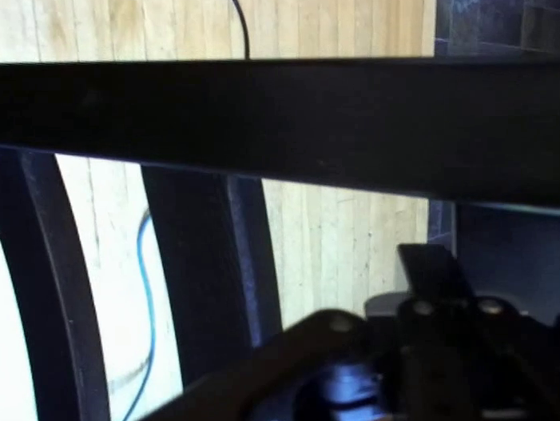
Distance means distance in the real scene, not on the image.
The point at (345, 235) and the point at (362, 338) are 144.2 cm apart.
The straight-line distance between the point at (116, 25) and the point at (399, 318) is 102.7 cm.
Between the point at (399, 318) and the point at (345, 235), the object deeper in the scene is the point at (345, 235).
From where the picture was taken, the point at (383, 26) is about 150.3 cm away.
From the viewpoint of this photo, the point at (204, 9) is 114.9 cm away.
Straight-line distance, the point at (383, 26) to the point at (204, 9): 55.2 cm.
